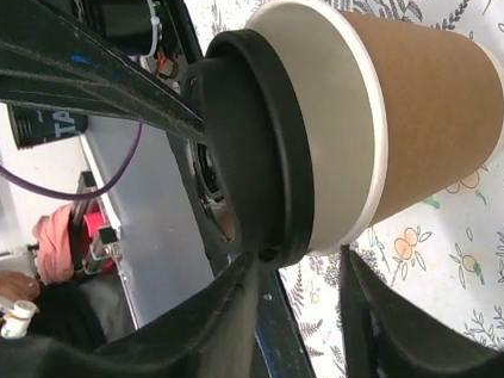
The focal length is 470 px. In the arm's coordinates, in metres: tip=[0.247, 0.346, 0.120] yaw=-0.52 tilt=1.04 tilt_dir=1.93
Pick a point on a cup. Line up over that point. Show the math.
Cup: pixel (406, 107)
Spot straight below the gripper: (309, 256)
Error right in the image ≈ 0.017 m
Error up in the image ≈ 0.048 m
Image right, in the arm's axes = (cos(yaw), sin(yaw)) = (cos(-0.52), sin(-0.52)) = (0.868, -0.497)
Image up, in the arm's axes = (-sin(yaw), cos(yaw)) = (0.497, 0.868)
Move = error right * image right + error up * image up = 0.017 * (0.868, -0.497) + 0.048 * (0.497, 0.868) = (0.039, 0.033) m
Target = tip + move = (0.247, 0.346) + (0.039, 0.033) = (0.286, 0.379) m
Distance to move = sqrt(0.039^2 + 0.033^2) = 0.051 m
Lined up to begin with (within 0.02 m)? 0.051 >= 0.02, so no
